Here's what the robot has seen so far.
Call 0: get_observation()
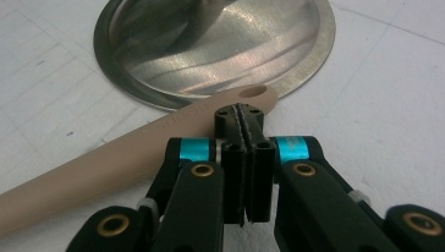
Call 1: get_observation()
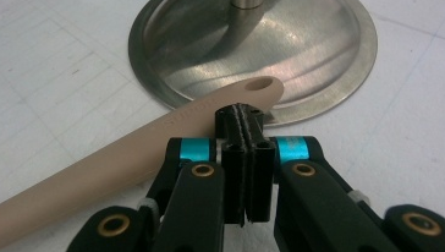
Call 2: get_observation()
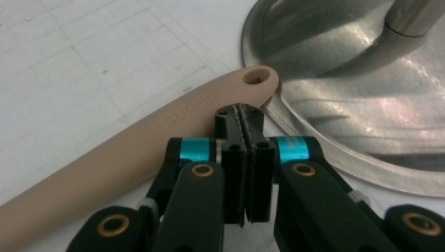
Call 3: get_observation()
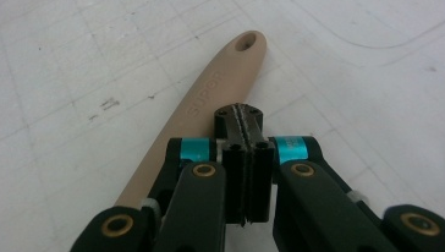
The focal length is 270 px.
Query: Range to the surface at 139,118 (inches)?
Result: The depth is 4.8 in.
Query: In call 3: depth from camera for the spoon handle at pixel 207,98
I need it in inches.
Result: 3.7 in, roughly.
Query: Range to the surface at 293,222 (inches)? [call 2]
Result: The depth is 2.5 in.
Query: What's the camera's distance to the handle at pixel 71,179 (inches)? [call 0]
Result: Close to 3.2 in.
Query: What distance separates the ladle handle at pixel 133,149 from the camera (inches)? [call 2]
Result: About 3.3 in from the camera.
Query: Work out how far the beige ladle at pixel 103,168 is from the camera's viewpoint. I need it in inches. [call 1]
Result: Close to 3.3 in.
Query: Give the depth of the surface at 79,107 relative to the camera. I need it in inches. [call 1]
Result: I'd say 5.4 in.
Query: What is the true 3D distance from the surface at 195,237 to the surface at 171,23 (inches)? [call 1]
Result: Close to 5.8 in.
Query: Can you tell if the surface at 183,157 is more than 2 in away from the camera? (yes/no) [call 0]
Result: yes
